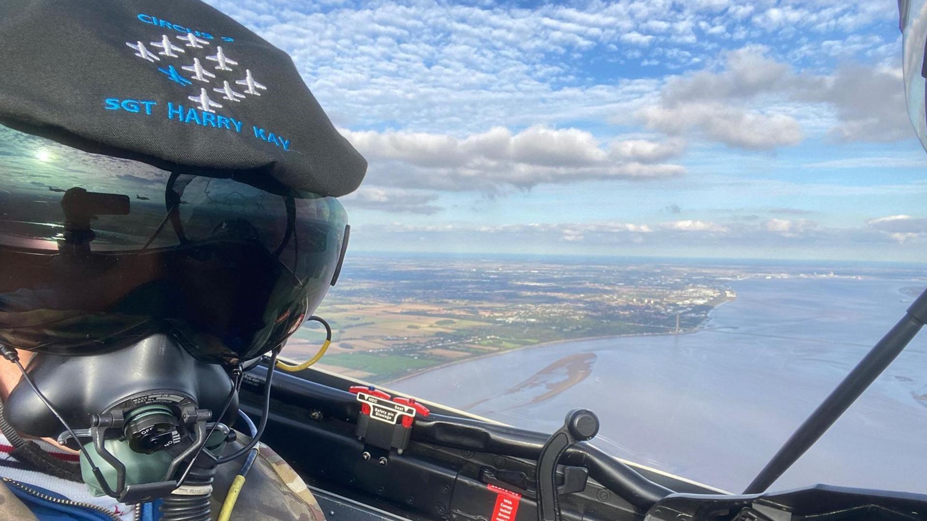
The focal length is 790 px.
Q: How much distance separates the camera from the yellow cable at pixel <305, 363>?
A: 767 millimeters from the camera.
